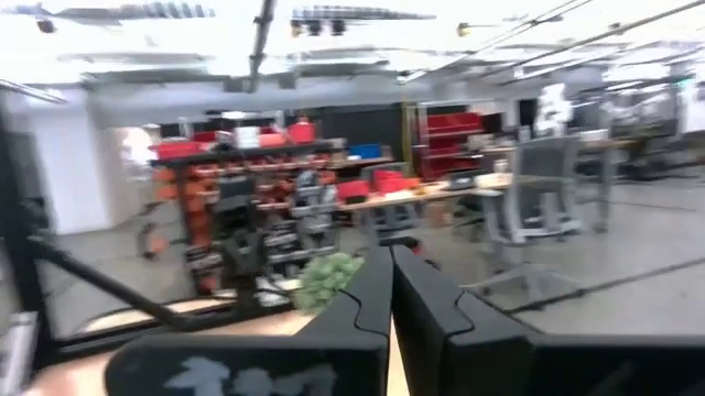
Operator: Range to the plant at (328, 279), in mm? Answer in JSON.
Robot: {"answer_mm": 594}
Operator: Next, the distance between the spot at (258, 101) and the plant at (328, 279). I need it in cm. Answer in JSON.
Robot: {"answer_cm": 441.5}
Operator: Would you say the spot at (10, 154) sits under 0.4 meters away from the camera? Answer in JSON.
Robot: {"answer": false}
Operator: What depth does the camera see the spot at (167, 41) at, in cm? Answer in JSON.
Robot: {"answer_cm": 365.3}
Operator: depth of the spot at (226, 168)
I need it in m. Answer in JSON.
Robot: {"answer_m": 2.170}
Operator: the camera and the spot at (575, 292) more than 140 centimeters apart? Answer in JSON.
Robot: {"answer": true}
